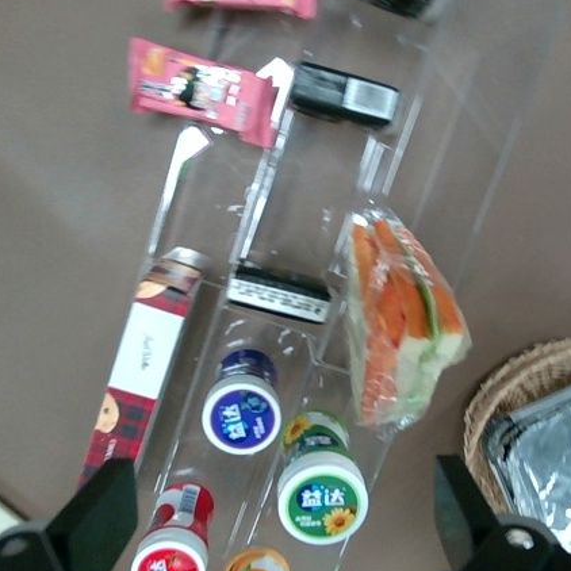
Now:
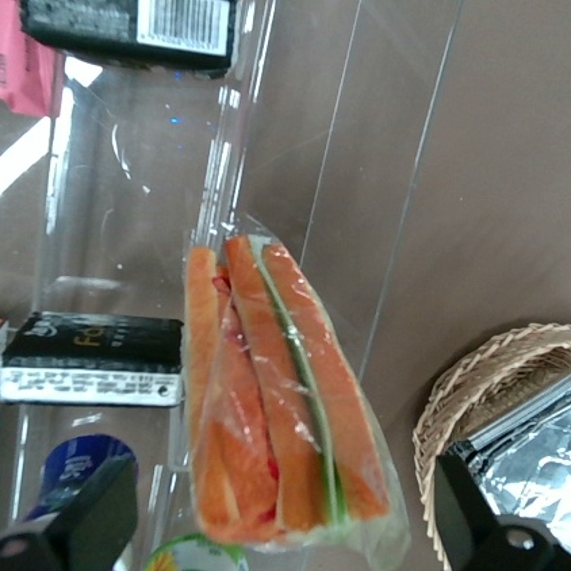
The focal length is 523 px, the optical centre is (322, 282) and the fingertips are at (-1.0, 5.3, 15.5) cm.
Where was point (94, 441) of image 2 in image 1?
[255, 352]
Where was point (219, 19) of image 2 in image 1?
[388, 99]
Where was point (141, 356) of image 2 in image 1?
[308, 288]
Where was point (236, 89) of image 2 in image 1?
[383, 142]
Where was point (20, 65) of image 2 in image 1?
[256, 114]
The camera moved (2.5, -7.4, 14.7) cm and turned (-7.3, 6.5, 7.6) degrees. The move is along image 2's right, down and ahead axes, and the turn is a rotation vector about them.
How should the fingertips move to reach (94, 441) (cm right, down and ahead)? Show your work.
Match in image 1: (255, 352)
Lens distortion: small
Without the rotation = (255, 352) rotated by (7.3, -6.5, -7.6) degrees = (200, 298)
Shift in y = 298 - 441 = -143 px
Pixels from centre = 298 - 282 = 16 px
Depth = (focal length · move down - pixels from centre · move ahead) / shift = (523 · (-7.4) - 16 · 14.7) / (-143) = (-3870.2 - 235.2) / (-143) = -4105.4 / (-143) = 28.7 cm
Right of the camera = (x - centre x) · depth / focal length = (94 - 322) · 28.7 / 523 = -12.5 cm
Down from the camera = (y - centre y) · depth / focal length = (441 - 282) · 28.7 / 523 = 8.7 cm
Offset = (right, down, depth) - fingertips = (-12.5, 8.7, 28.7) - (-1.0, 5.3, 15.5) = (-11.5, 3.4, 13.2) cm
Between the fingers? no
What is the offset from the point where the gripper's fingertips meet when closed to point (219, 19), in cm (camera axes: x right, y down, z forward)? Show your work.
Match in image 1: (388, 99)
Lens distortion: small
Without the rotation = (388, 99) rotated by (7.3, -6.5, -7.6) degrees = (300, 18)
Shift in x = 300 - 219 = 81 px
Pixels from centre = 300 - 322 = -22 px
Depth = (focal length · move right - pixels from centre · move ahead) / shift = (523 · 2.5 - (-22) · 14.7) / 81 = (1307.5 - (-323.4)) / 81 = 1630.9 / 81 = 20.1 cm
Right of the camera = (x - centre x) · depth / focal length = (219 - 322) · 20.1 / 523 = -4.0 cm
Down from the camera = (y - centre y) · depth / focal length = (19 - 282) · 20.1 / 523 = -10.1 cm
Offset = (right, down, depth) - fingertips = (-4.0, -10.1, 20.1) - (-1.0, 5.3, 15.5) = (-3.0, -15.4, 4.6) cm
Between the fingers? no
